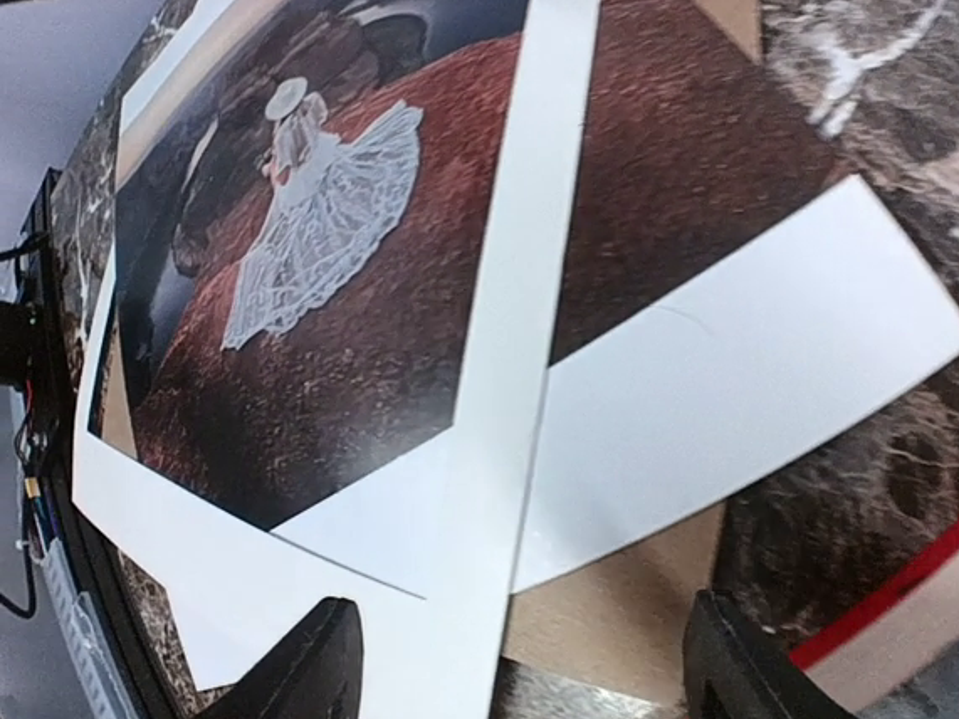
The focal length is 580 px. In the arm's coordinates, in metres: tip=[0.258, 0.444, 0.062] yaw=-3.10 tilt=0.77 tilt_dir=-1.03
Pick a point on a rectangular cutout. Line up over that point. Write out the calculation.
Rectangular cutout: pixel (521, 353)
Spot straight below the gripper: (598, 583)
Offset right in the picture ≈ -0.020 m
Offset up in the picture ≈ 0.059 m
Picture right, in the arm's axes = (cos(yaw), sin(yaw)) = (cos(-3.10), sin(-3.10)) = (-0.999, -0.042)
Picture up, in the arm's axes = (-sin(yaw), cos(yaw)) = (0.042, -0.999)
Move = offset right * picture right + offset up * picture up = -0.020 * (-0.999, -0.042) + 0.059 * (0.042, -0.999) = (0.022, -0.058) m
Goal = tip + move = (0.258, 0.444) + (0.022, -0.058) = (0.280, 0.386) m
Distance to move = sqrt(0.022^2 + (-0.058)^2) = 0.062 m
Already lined up (within 0.02 m)? 0.062 >= 0.02, so no
